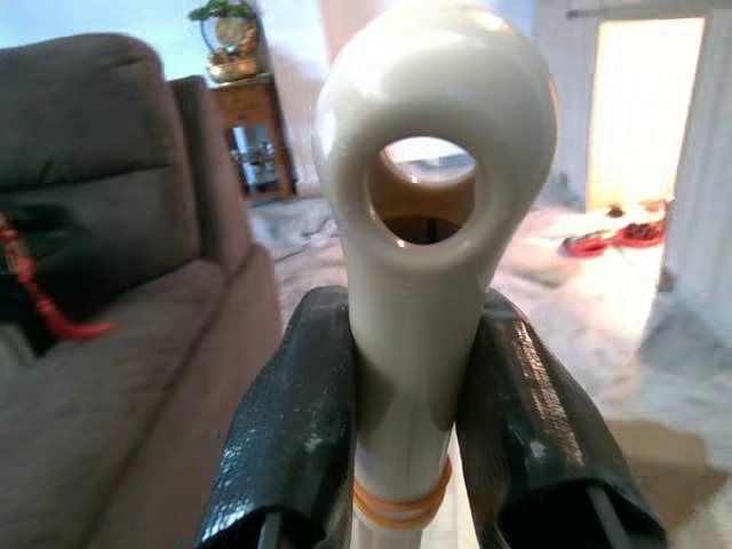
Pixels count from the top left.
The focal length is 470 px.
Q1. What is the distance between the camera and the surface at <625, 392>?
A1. Maybe 109.3 cm.

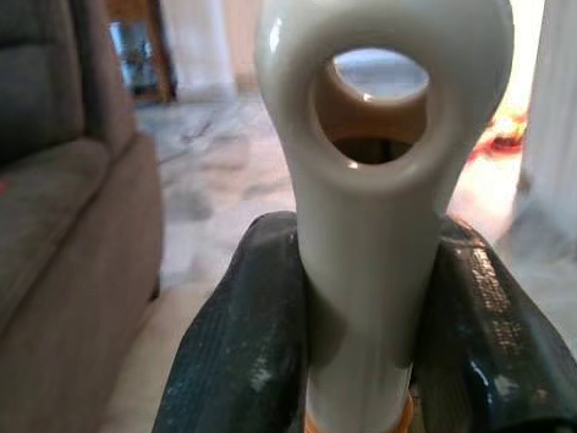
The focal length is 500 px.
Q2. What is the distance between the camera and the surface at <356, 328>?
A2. Maybe 7.4 cm.

